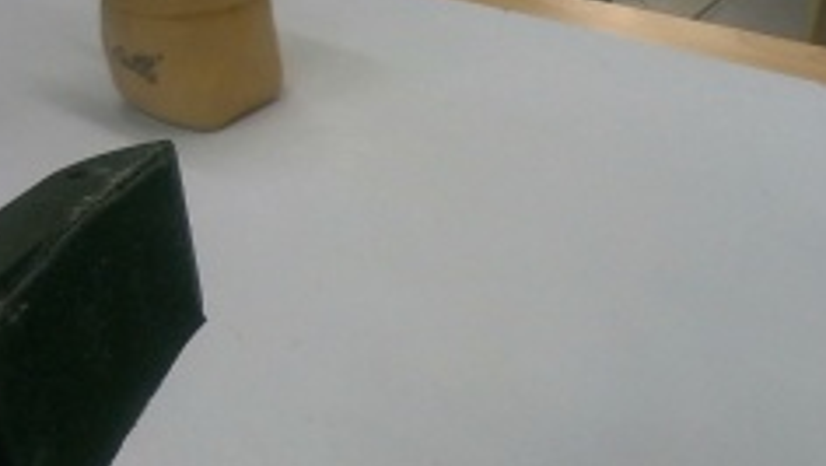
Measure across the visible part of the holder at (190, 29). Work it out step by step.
True size ~ 7.9 cm
Edge pixels: (102, 44), (271, 15)
Size in pixels = sqrt((271 - 102)**2 + (44 - 15)**2) = 171 px
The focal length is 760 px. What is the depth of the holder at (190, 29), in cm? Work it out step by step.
Depth = focal length * true size / size in pixels = 760 * 7.9 / 171 = 35.1 cm
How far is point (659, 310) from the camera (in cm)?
26.2
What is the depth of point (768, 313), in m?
0.259
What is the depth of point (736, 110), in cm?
38.5
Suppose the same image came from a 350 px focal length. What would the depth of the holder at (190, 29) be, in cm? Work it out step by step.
Depth = focal length * true size / size in pixels = 350 * 7.9 / 171 = 16.2 cm
